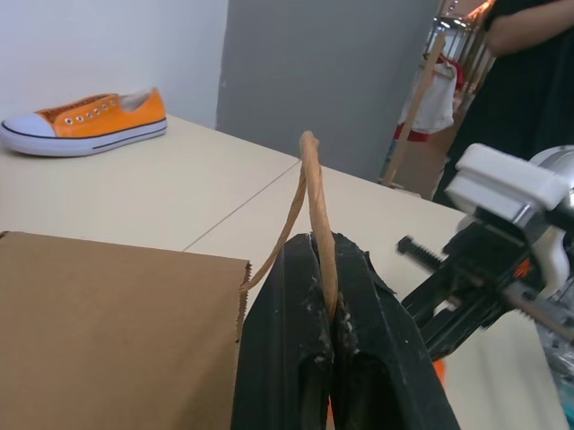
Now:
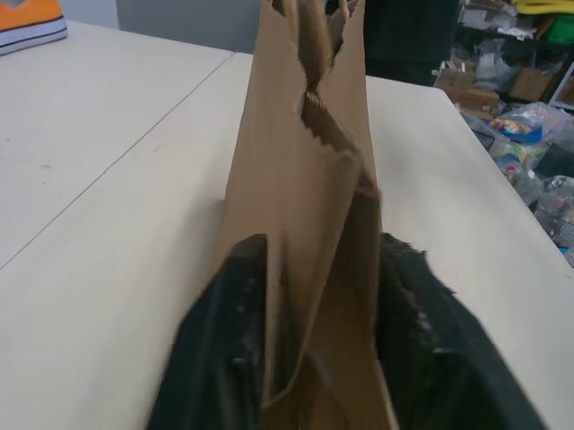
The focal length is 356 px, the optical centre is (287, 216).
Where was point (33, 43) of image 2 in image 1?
[138, 139]
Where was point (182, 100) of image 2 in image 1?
[238, 209]
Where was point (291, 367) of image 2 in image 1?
on the gripper
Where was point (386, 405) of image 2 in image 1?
on the gripper
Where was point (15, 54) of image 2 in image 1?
[122, 147]
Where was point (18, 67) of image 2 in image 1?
[119, 161]
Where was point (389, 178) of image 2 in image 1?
hidden
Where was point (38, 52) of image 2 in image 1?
[139, 147]
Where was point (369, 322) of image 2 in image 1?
on the gripper
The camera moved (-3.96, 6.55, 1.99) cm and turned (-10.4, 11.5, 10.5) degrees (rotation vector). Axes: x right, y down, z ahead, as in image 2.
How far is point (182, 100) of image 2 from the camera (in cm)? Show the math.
In image 1: (238, 209)
Lens distortion: small
With the camera's turn undone = (238, 209) rotated by (10.4, -11.5, -10.5) degrees = (154, 158)
Disparity in y = 158 - 100 = 58 px
Pixels from centre = 158 - 216 = -58 px
Depth = (focal length · move down - pixels from centre · move ahead) / disparity = (356 · 6.55 - (-58) · 1.99) / 58 = (2331.8 - (-115.42)) / 58 = 2447.22 / 58 = 42.2 cm
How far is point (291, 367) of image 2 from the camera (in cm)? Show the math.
In image 1: it moves with the camera, so can't triangulate
Depth ≈ 7.8 cm
